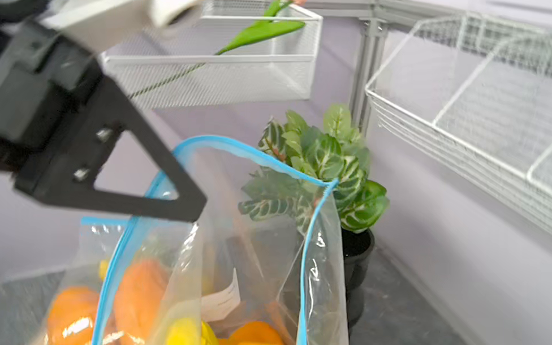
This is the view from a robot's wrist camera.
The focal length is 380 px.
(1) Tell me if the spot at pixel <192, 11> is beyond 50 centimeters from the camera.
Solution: No.
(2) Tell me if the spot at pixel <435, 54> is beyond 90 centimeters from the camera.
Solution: No.
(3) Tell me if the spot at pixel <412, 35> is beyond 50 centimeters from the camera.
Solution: Yes.
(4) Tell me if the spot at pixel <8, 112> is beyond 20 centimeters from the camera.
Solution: No.
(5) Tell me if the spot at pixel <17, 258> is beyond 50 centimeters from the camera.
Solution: Yes.
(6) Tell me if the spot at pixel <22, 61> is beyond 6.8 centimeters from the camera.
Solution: Yes.
